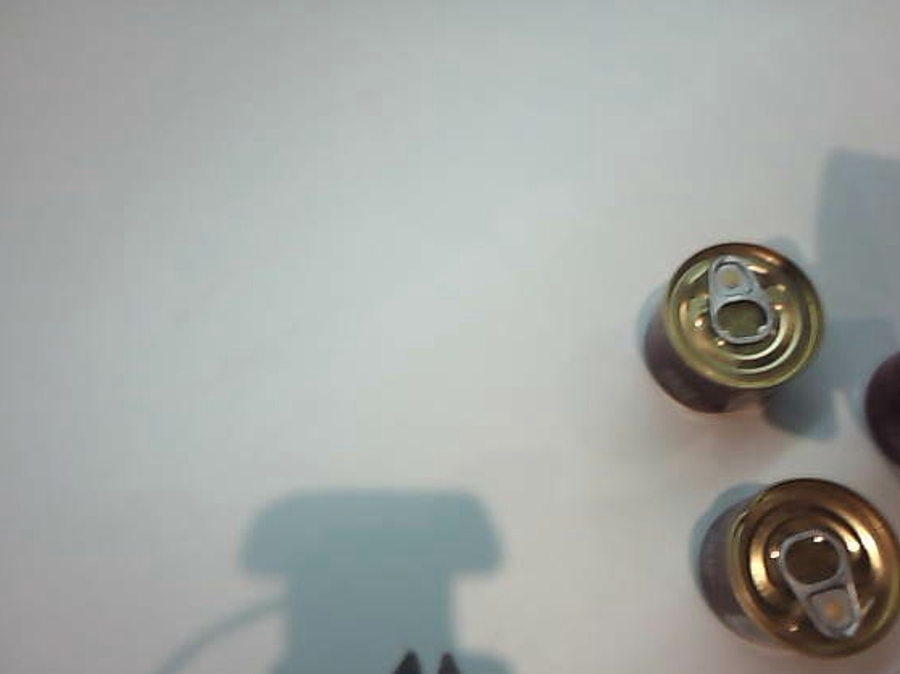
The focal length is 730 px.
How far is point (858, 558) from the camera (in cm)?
22.6
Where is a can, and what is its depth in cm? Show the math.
Position in the image: (802, 563)
Endpoints: (802, 479), (802, 652)
Apparent span = 652 - 479 = 173 px
True span ≈ 5.2 cm
Distance from the camera = focal length · true span / apparent span = 730 · 5.2 / 173 = 21.9 cm
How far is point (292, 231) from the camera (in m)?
0.296
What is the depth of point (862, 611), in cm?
22.1
